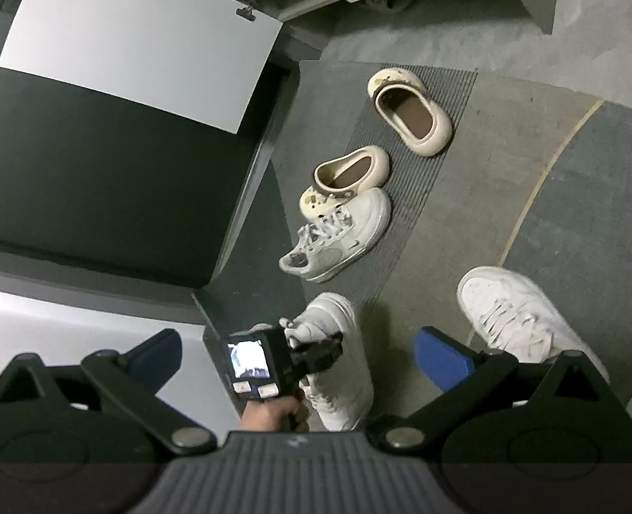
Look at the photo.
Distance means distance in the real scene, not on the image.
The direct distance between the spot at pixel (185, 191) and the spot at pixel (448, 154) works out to 0.918m.
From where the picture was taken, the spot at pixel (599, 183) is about 0.392m away.
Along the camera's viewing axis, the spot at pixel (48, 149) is 0.924m out.
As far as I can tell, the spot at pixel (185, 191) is 1.214m from the camera.
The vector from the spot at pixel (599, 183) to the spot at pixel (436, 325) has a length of 0.352m.
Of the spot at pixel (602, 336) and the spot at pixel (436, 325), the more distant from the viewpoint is the spot at pixel (436, 325).
